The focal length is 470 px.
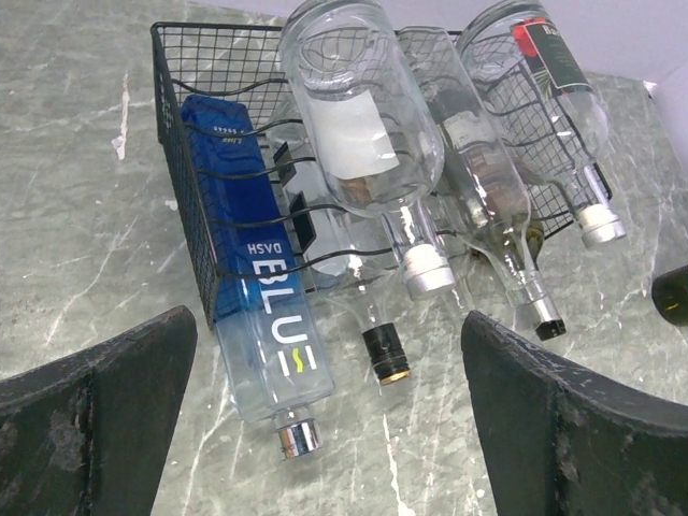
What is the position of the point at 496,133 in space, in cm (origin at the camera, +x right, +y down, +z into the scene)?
(12.9, -10.5, 39.3)

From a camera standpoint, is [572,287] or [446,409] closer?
[446,409]

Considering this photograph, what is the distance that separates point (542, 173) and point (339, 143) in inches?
7.28

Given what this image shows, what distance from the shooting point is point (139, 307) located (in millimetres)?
397

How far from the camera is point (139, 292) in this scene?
401 millimetres

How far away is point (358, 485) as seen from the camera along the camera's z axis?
1.310 ft

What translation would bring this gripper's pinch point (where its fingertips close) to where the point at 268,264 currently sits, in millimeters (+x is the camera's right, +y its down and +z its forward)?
(-54, -13, 218)

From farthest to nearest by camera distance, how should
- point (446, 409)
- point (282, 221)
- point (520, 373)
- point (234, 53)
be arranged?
point (234, 53), point (446, 409), point (282, 221), point (520, 373)

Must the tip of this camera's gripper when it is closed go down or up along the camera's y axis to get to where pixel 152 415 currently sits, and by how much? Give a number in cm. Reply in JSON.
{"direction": "down", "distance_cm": 2.0}

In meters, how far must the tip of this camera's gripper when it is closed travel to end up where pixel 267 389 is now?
0.201

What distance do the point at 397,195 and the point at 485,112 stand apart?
135mm

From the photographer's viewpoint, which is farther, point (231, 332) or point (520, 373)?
point (231, 332)

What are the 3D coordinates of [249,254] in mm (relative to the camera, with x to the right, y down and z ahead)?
(-73, -3, 363)

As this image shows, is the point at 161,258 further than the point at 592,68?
No

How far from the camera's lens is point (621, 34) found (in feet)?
2.328

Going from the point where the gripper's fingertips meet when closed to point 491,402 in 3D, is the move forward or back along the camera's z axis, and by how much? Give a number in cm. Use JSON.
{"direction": "back", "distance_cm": 3.0}

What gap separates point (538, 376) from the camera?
0.093 meters

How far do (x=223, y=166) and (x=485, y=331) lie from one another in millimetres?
315

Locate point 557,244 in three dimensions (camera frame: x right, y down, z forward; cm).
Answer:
(27.3, -1.7, 58.9)

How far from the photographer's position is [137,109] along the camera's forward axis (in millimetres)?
468

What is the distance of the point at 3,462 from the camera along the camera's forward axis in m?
0.064

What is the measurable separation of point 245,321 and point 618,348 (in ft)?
1.516

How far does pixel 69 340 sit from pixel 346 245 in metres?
0.236

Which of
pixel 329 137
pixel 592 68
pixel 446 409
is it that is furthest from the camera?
pixel 592 68

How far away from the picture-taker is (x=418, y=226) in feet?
1.076

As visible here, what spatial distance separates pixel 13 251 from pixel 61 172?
0.272ft

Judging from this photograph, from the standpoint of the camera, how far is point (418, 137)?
34.4cm
